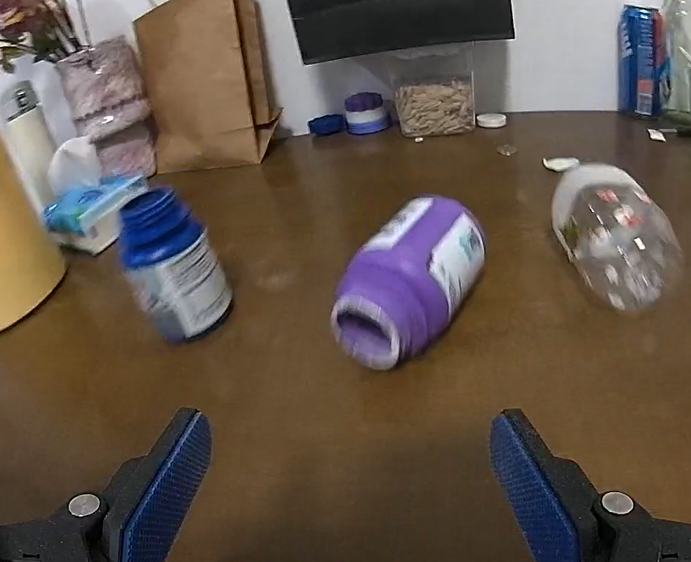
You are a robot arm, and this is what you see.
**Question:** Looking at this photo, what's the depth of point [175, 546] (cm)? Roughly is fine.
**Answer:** approx. 18 cm

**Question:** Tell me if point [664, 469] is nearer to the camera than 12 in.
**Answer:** yes

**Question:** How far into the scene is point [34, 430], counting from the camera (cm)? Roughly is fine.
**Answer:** approx. 25 cm

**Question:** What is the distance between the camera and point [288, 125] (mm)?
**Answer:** approx. 665 mm

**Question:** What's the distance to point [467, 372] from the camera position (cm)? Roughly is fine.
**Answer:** approx. 24 cm

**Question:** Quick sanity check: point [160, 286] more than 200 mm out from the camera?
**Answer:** yes

